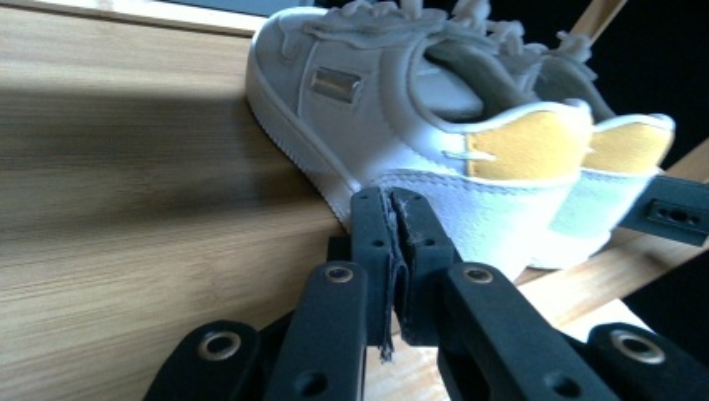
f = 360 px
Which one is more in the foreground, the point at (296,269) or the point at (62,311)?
point at (62,311)
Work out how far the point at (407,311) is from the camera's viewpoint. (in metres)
0.082
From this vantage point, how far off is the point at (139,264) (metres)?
0.101
